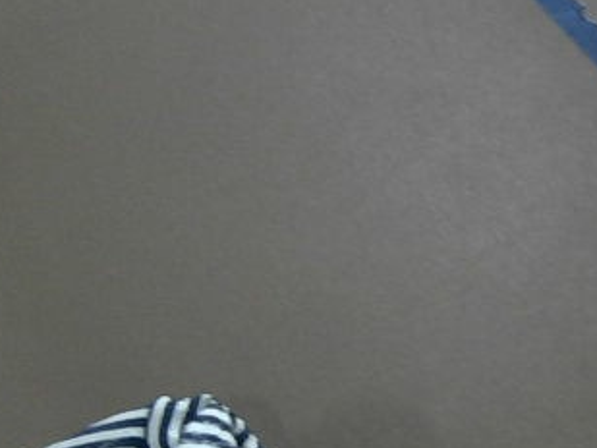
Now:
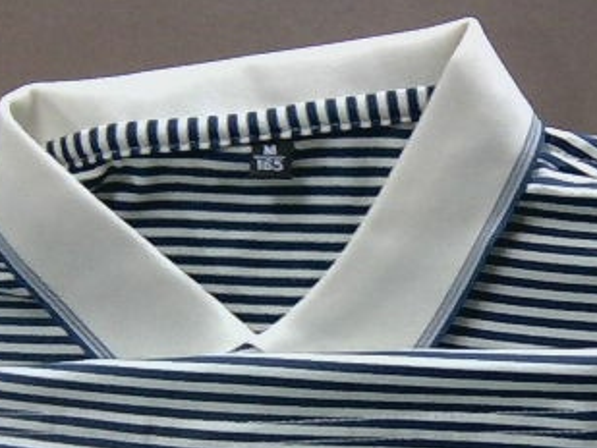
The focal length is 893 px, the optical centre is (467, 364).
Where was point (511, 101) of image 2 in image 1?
out of view
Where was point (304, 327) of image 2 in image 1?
out of view
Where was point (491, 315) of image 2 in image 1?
out of view
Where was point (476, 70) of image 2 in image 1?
out of view
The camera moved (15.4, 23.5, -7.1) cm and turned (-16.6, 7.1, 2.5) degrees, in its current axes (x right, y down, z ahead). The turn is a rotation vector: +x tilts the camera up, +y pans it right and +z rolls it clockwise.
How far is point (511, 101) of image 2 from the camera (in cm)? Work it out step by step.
Same point in image 1: out of view, so can't triangulate
Estimated depth ~ 28.6 cm
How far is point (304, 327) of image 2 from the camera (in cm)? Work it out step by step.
Same point in image 1: out of view, so can't triangulate
Estimated depth ~ 29.7 cm
